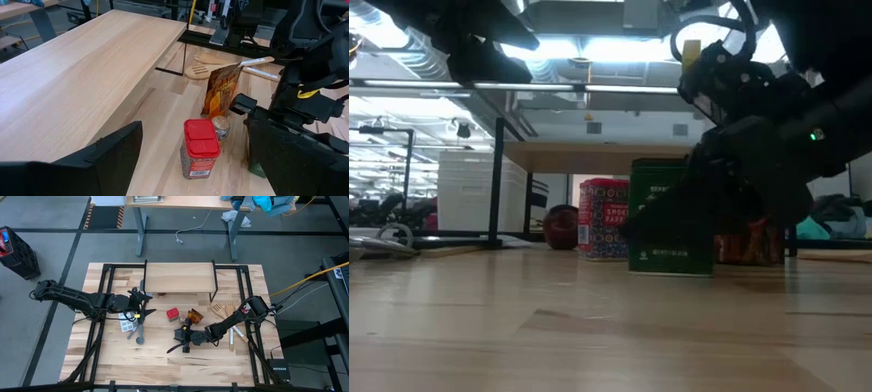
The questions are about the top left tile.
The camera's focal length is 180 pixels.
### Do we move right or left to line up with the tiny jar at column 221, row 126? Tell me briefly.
For the tiny jar at column 221, row 126, it's right.

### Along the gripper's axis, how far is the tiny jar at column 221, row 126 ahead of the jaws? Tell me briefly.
Still 18.1 cm.

